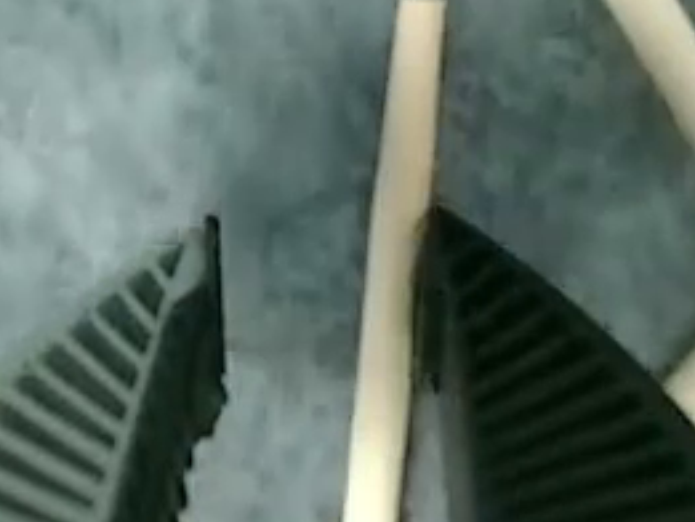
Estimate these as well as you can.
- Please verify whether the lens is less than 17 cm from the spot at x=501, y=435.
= Yes.
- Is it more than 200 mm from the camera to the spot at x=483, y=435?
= No.
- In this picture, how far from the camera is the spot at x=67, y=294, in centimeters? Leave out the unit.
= 13.5
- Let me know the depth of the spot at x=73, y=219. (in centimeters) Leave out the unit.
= 13.2
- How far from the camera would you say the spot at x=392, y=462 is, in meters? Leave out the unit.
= 0.135
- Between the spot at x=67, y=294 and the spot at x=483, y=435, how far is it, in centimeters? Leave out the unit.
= 5.7
